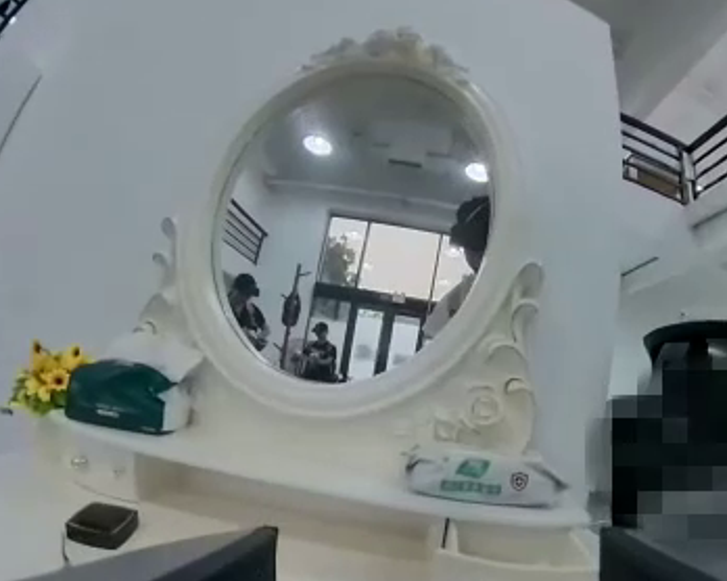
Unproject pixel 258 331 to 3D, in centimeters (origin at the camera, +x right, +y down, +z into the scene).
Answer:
(-17.1, 6.0, 51.6)

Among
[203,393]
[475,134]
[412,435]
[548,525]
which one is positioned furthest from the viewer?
[475,134]

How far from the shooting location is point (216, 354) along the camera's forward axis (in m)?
0.461

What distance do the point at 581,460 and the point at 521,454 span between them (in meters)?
0.143

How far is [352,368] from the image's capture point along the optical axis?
46.5cm

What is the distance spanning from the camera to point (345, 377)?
460mm

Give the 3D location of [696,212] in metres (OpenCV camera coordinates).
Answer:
(2.671, -0.900, 1.819)

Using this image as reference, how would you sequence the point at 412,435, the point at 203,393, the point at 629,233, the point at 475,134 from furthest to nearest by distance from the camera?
the point at 629,233 > the point at 475,134 > the point at 203,393 > the point at 412,435

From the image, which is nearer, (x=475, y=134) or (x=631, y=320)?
(x=475, y=134)

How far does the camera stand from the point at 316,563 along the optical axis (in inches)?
10.27

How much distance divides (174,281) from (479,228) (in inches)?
19.23

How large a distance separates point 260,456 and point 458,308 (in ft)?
1.149

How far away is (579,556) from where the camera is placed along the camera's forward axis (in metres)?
0.185

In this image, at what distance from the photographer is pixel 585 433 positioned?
0.387m

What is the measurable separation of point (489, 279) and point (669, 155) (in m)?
3.714

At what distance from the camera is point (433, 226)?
520 millimetres

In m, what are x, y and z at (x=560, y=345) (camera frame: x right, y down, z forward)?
(0.313, 0.076, 0.435)

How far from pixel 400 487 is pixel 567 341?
355 mm

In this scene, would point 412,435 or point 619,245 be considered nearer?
point 412,435

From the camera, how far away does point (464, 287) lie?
0.469m

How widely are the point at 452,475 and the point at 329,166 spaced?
533 mm

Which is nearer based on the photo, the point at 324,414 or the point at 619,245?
the point at 324,414

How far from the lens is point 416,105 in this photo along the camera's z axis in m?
0.586
